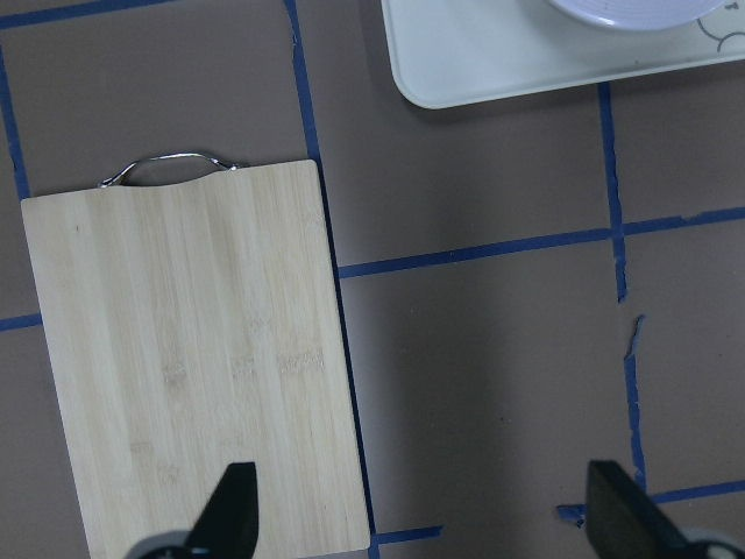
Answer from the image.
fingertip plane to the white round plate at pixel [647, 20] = 28 centimeters.
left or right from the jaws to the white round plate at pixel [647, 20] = Right.
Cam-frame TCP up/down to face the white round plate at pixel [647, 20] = Up.
